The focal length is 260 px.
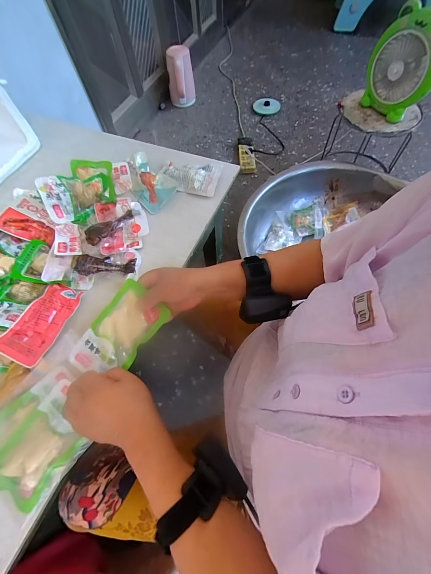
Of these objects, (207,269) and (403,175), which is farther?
(403,175)

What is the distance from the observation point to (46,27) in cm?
85.2

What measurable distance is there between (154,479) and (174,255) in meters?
0.331

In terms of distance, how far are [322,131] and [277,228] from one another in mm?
762

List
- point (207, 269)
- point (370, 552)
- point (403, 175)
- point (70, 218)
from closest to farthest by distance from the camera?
1. point (370, 552)
2. point (207, 269)
3. point (70, 218)
4. point (403, 175)

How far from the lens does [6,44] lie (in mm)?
796

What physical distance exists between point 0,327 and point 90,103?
3.672ft

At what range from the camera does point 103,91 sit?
1.176 m

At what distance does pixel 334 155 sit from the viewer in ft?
4.061

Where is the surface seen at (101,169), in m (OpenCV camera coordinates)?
(-0.236, -0.244, 0.527)

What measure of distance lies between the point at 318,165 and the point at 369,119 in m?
0.230

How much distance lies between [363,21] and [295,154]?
1.536 meters

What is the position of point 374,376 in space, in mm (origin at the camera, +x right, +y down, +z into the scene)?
(107, 60, 172)

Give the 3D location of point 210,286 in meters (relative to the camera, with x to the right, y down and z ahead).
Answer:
(-0.007, 0.000, 0.350)

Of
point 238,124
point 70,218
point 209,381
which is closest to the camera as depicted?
point 70,218

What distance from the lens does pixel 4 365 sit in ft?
1.241

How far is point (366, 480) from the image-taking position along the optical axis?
0.458 feet

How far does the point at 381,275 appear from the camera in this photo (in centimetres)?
21.8

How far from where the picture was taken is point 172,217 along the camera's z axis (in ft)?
1.665

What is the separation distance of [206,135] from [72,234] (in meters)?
1.208

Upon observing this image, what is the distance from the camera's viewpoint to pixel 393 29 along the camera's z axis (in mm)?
778

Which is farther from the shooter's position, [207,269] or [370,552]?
[207,269]

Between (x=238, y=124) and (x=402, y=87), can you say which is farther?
(x=238, y=124)
